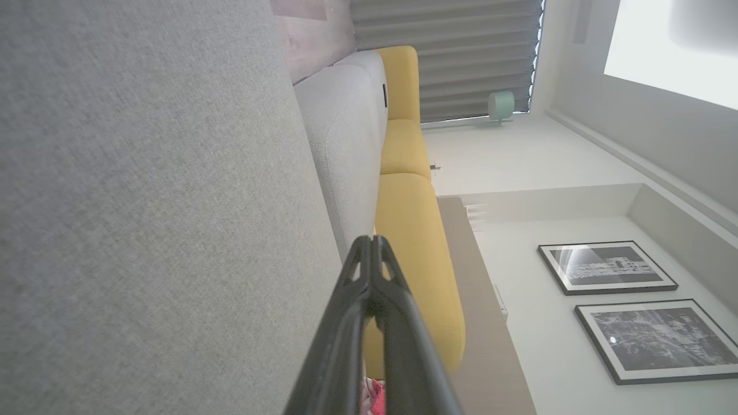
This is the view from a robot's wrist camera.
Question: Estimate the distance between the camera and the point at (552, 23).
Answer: around 9.8 ft

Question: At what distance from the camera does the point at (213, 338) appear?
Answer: around 0.6 ft

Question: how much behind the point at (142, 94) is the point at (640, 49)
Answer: around 6.4 ft

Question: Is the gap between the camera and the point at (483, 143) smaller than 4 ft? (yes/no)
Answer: no

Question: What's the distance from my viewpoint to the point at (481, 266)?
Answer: around 4.8 ft

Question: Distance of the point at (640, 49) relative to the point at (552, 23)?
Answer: around 4.0 ft

